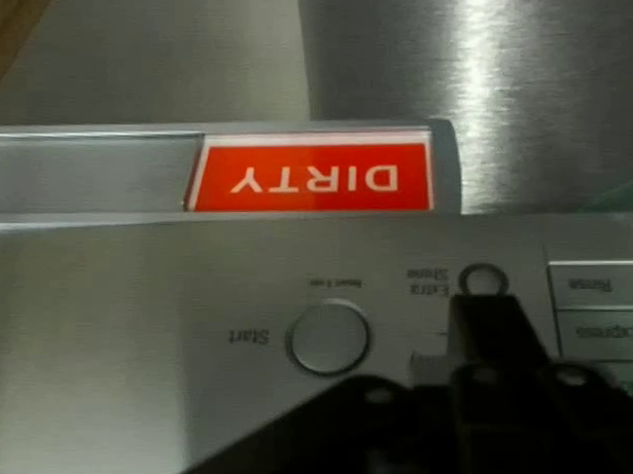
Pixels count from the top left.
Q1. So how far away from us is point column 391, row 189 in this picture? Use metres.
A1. 0.246 m

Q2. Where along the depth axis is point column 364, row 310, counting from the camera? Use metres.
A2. 0.203 m

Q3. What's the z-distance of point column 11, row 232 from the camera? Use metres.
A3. 0.238 m

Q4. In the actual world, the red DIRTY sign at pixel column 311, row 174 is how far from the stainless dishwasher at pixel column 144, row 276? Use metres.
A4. 0.067 m

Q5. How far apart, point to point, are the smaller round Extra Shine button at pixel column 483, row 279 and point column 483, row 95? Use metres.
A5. 0.109 m

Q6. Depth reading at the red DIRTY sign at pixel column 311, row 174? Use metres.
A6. 0.254 m

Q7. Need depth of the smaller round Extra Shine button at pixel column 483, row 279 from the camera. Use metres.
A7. 0.205 m

